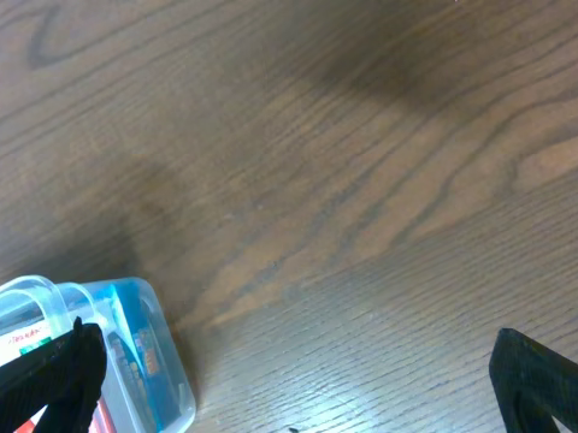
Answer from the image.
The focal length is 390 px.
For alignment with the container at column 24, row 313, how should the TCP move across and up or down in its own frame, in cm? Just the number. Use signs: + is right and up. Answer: -15.5, -7.1
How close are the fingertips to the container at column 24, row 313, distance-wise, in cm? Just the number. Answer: 19.9
